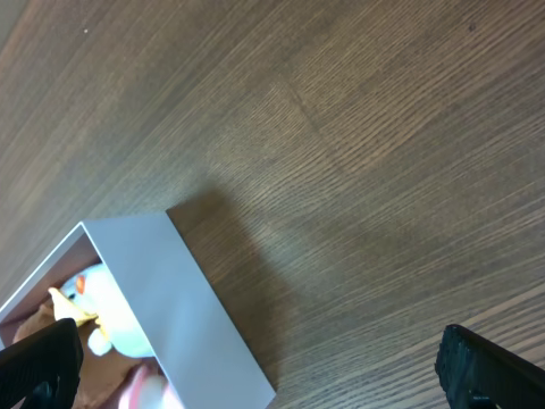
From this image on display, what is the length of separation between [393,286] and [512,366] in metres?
0.197

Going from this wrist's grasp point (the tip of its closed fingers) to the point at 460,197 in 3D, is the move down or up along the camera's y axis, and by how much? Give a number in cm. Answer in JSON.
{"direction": "up", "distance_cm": 3.9}

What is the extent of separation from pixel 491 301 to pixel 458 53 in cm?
16.0

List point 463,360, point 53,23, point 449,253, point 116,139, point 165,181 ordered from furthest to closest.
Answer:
point 53,23, point 116,139, point 165,181, point 449,253, point 463,360

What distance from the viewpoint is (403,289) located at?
0.259m

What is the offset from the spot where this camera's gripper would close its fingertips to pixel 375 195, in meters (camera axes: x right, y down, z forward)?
(0.075, -0.041, 0.168)

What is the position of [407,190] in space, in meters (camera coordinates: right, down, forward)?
(0.092, -0.010, 0.254)

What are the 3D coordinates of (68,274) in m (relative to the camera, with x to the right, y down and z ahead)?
(-0.179, 0.061, 0.319)

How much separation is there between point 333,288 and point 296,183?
3.32 inches

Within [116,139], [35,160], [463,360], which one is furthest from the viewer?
[35,160]

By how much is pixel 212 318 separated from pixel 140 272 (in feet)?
0.241

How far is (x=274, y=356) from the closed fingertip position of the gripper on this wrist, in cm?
22.9

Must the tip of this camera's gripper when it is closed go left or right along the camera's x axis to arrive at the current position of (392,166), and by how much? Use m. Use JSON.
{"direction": "right", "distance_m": 0.085}

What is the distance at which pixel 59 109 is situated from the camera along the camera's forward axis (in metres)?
0.398

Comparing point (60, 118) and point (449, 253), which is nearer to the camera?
point (449, 253)

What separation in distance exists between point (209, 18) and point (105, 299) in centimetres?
24.7

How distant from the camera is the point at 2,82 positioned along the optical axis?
0.438m

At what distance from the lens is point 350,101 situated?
0.266 metres

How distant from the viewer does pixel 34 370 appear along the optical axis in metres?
0.074

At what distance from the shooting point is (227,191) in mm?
314

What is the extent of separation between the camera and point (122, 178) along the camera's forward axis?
36.5 cm

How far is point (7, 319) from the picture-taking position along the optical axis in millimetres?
332

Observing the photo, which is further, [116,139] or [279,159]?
[116,139]

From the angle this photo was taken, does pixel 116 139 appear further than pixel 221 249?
Yes

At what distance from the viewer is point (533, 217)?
0.737 ft

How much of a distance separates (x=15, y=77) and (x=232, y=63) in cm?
30.0

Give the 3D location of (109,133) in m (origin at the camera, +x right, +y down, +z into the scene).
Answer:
(-0.165, -0.072, 0.368)
